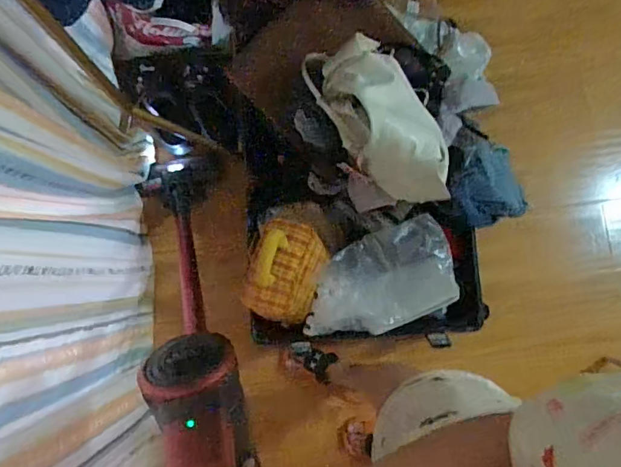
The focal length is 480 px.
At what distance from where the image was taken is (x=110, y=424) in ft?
2.945

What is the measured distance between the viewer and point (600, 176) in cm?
142.9

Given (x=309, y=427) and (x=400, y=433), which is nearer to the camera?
(x=400, y=433)

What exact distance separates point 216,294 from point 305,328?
0.263 metres

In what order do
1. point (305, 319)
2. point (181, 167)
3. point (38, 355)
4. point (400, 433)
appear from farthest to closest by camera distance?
point (181, 167), point (305, 319), point (38, 355), point (400, 433)

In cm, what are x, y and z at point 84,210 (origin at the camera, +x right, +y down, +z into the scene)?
(-48.1, -4.9, 102.4)

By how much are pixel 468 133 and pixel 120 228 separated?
2.794 ft

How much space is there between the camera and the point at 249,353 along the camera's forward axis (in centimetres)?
125.6

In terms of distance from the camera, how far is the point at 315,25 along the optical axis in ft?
3.734

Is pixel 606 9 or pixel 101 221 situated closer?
pixel 101 221

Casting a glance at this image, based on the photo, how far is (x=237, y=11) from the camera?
119.6cm

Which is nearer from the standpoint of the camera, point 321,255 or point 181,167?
point 321,255

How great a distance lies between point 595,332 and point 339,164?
0.767 meters

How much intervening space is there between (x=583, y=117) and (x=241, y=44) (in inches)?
40.76

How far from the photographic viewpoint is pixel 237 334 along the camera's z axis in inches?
49.24

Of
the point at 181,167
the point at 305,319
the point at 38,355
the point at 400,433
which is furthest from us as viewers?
the point at 181,167

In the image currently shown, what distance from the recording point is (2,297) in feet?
2.301

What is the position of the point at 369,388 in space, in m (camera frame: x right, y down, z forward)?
(0.148, 0.388, 1.210)

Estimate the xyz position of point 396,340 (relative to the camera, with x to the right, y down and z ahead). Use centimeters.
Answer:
(21.0, 26.2, 117.7)

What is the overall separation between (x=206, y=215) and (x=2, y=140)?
0.638 meters

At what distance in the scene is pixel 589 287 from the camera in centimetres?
138.8

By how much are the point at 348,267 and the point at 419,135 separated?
33.0 centimetres

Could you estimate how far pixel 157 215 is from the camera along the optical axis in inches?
50.38
